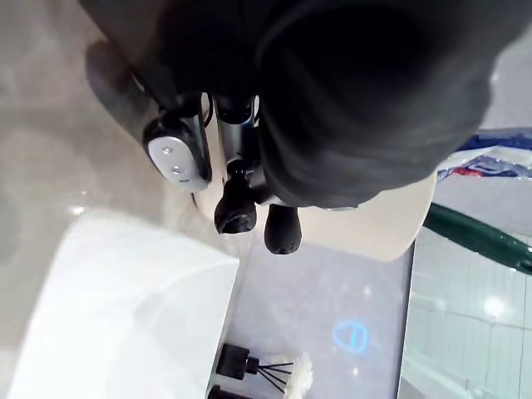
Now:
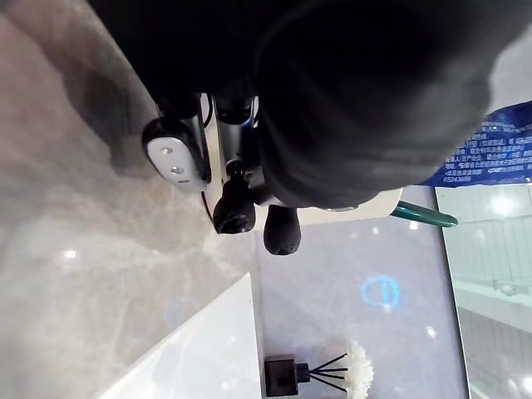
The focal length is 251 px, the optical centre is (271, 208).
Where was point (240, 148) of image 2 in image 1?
on the gripper
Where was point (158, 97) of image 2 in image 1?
on the gripper
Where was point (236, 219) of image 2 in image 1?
on the gripper
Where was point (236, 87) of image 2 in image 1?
on the gripper
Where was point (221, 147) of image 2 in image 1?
on the gripper
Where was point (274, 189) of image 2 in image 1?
on the gripper
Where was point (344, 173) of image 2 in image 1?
on the gripper
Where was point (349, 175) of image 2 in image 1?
on the gripper
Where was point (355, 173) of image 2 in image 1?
on the gripper
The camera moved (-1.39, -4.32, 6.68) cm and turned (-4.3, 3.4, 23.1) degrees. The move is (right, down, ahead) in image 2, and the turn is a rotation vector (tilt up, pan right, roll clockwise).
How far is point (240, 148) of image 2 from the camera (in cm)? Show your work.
Match in image 1: it moves with the camera, so can't triangulate
Depth by eye ≈ 11.7 cm
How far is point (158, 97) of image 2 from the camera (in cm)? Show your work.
Match in image 1: it moves with the camera, so can't triangulate
Depth by eye ≈ 7.2 cm
